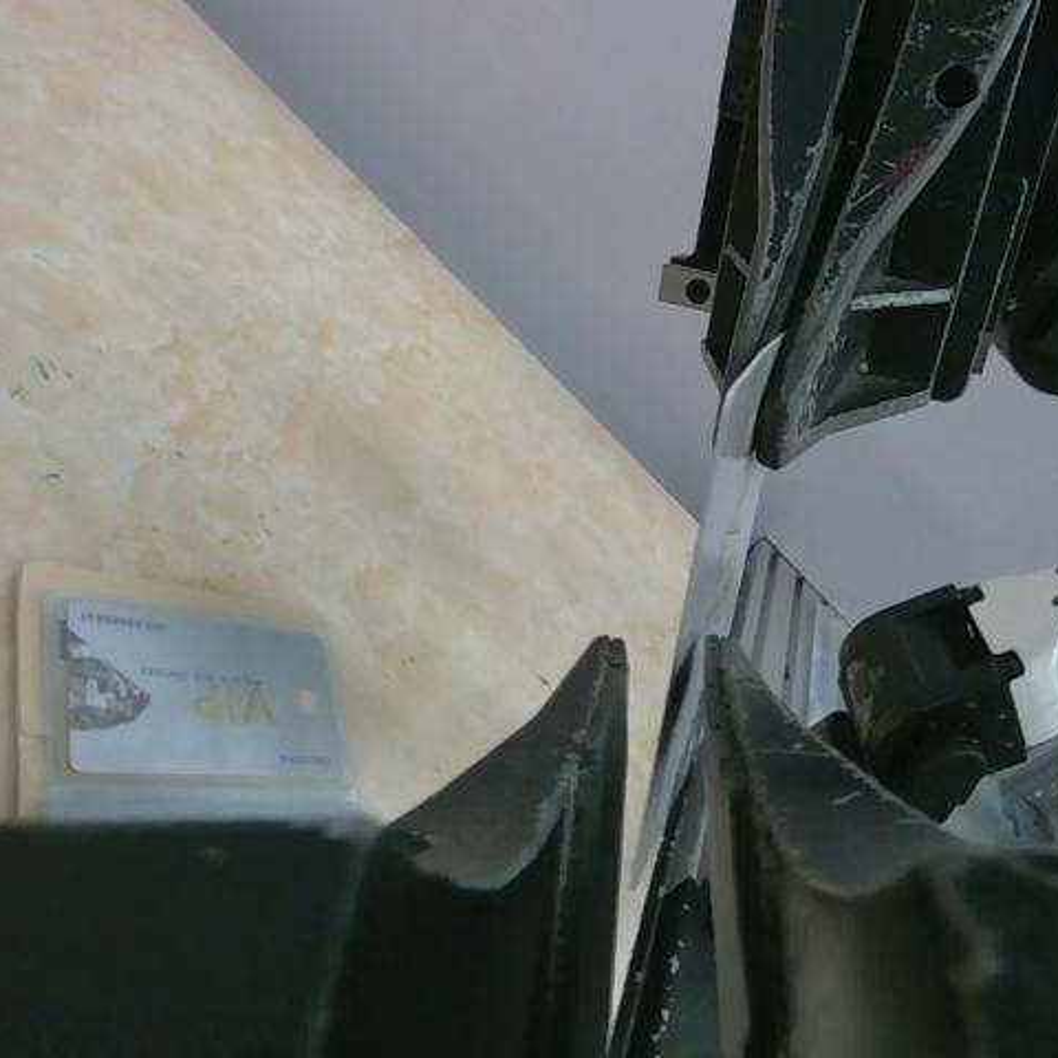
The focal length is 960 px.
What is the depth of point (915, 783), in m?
0.422
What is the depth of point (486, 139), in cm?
69.9
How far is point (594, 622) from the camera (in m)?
0.512
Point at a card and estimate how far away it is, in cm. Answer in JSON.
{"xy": [201, 693], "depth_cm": 29.7}
